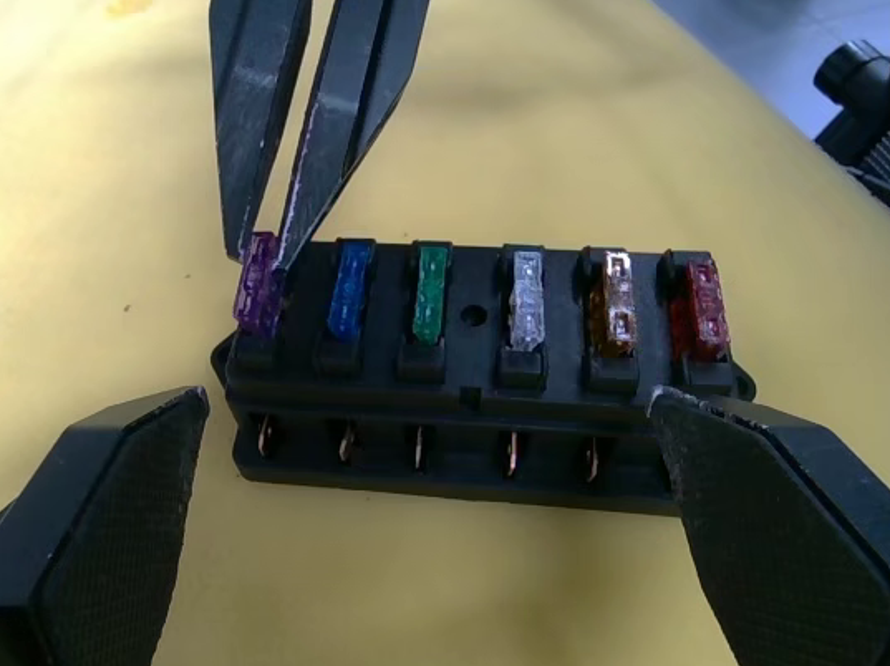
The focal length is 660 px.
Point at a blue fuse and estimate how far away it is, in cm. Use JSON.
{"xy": [355, 257], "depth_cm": 12.4}
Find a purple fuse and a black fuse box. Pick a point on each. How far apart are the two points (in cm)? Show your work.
Purple fuse: at (259, 295), depth ≈ 11.7 cm
Black fuse box: at (542, 424), depth ≈ 11.4 cm
Offset across the image ≈ 5.5 cm
Depth offset = 11.7 − 11.4 = 0.3 cm
Straight-line distance = √(offset across the image² + depth offset²) = √(5.5² + 0.3²) = 5.5 cm
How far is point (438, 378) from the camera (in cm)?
11.4
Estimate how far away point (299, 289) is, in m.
0.127
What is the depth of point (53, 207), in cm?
18.8
